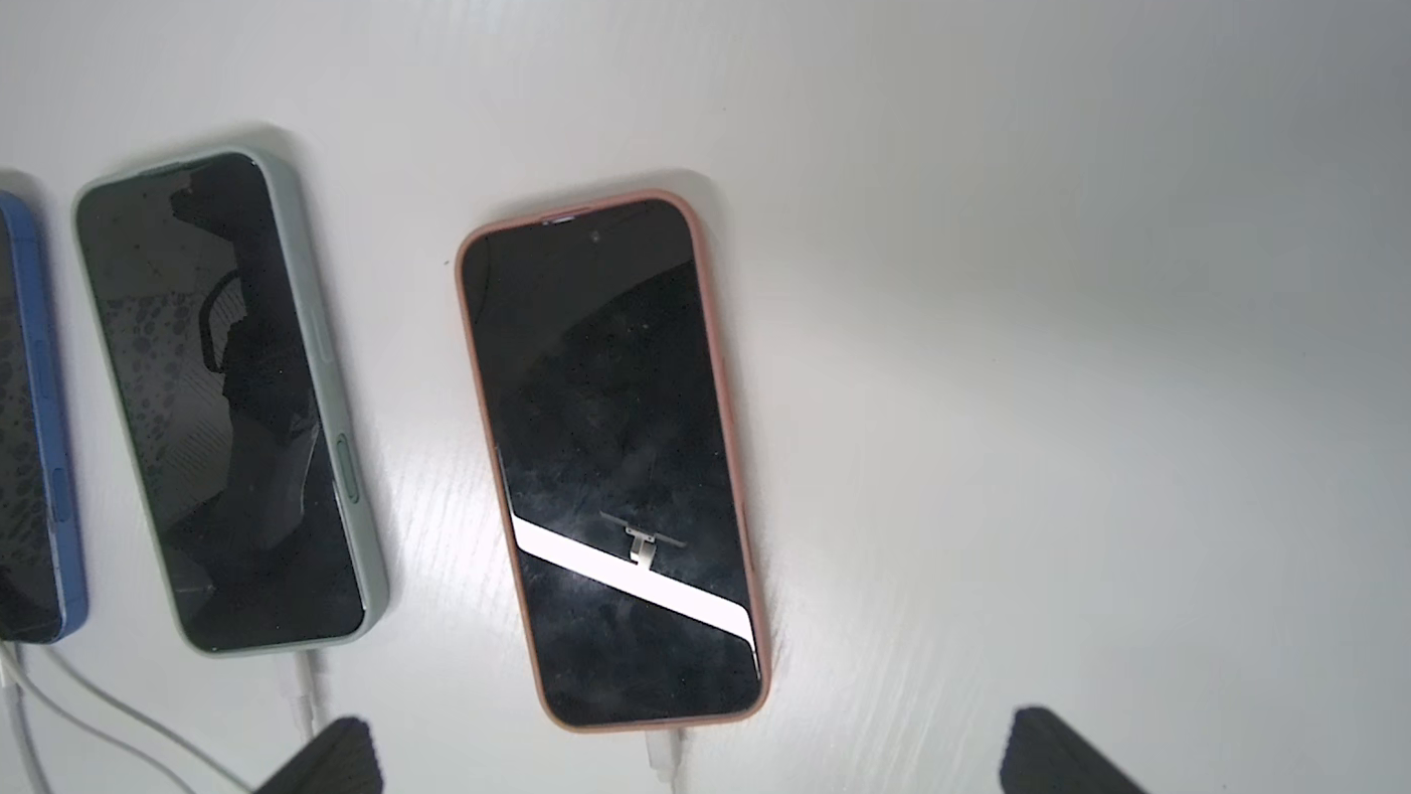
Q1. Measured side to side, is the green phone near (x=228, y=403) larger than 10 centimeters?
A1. no

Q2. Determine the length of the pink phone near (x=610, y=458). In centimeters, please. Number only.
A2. 15.1

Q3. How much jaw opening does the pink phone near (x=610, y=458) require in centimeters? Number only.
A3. 7.4

